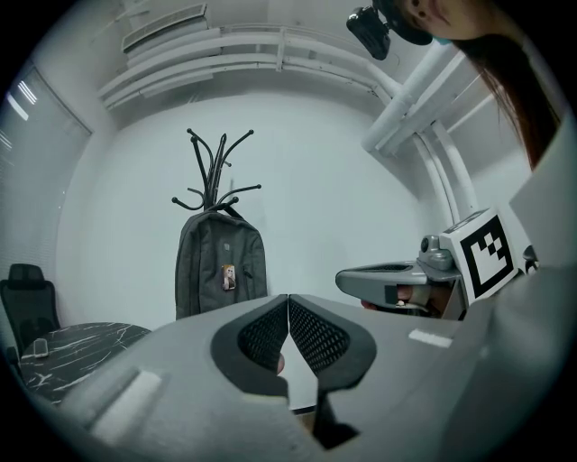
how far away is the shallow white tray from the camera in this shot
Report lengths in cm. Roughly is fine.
No shallow white tray in view.
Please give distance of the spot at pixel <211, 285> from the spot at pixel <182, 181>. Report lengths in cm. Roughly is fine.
Approximately 79 cm.
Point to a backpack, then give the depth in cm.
<222, 266>, 37 cm
